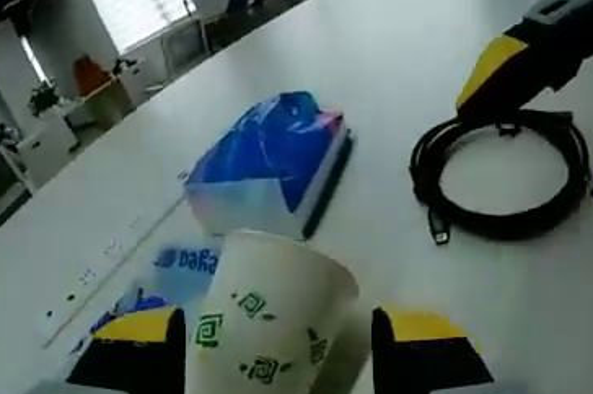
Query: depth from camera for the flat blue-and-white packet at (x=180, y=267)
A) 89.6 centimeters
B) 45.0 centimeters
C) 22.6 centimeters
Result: C
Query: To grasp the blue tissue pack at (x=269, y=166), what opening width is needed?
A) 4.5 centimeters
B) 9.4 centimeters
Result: B
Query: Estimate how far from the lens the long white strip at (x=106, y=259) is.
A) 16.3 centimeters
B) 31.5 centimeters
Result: B
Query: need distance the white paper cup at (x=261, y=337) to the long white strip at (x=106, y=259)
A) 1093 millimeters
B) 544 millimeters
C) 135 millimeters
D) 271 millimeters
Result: D
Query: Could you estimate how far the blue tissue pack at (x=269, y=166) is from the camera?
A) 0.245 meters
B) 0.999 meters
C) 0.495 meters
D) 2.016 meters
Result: A
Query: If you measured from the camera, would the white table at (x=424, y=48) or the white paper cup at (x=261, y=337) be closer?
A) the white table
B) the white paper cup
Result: B
